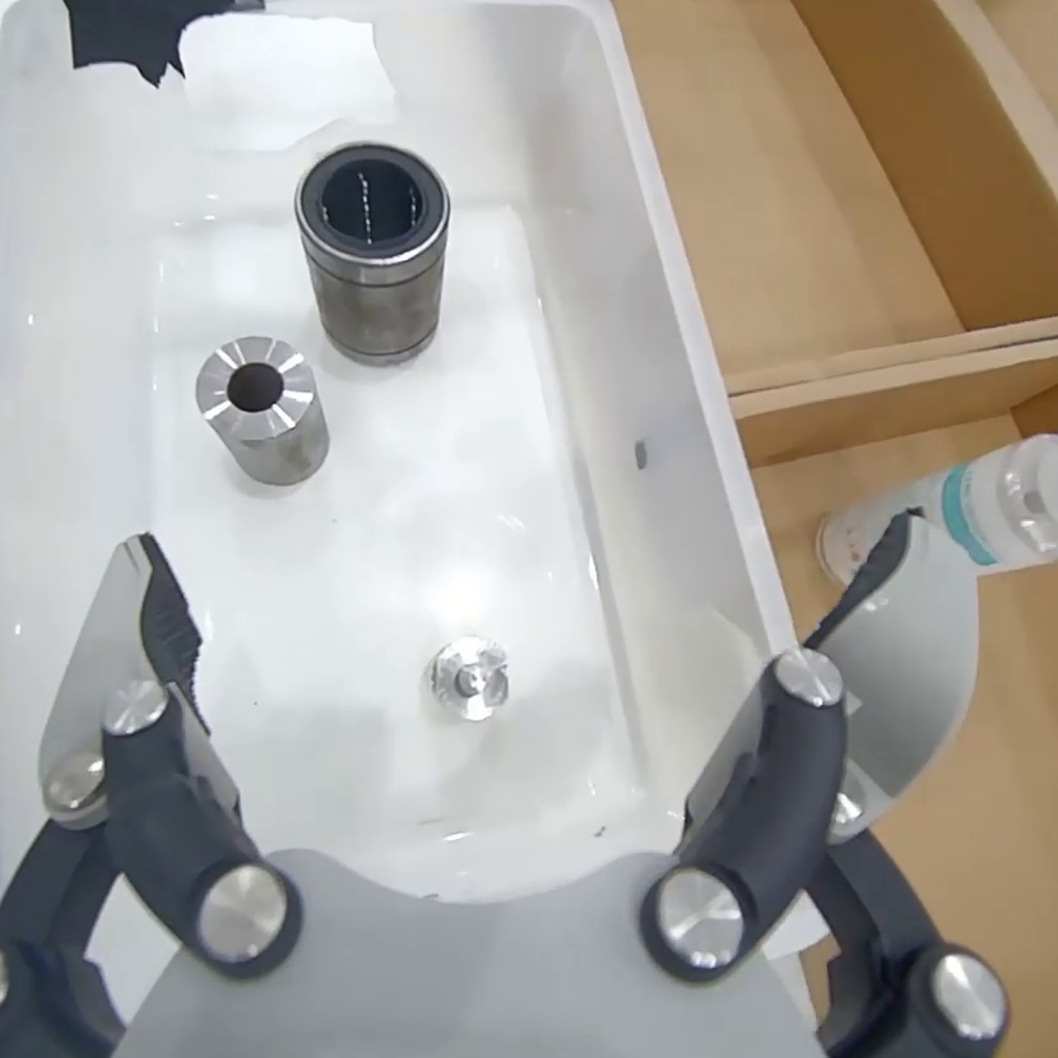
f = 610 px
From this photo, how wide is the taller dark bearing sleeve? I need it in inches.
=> 1.8 in
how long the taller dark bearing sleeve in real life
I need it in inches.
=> 3.1 in
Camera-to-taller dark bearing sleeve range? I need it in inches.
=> 7.7 in
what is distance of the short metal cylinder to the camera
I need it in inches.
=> 8.3 in
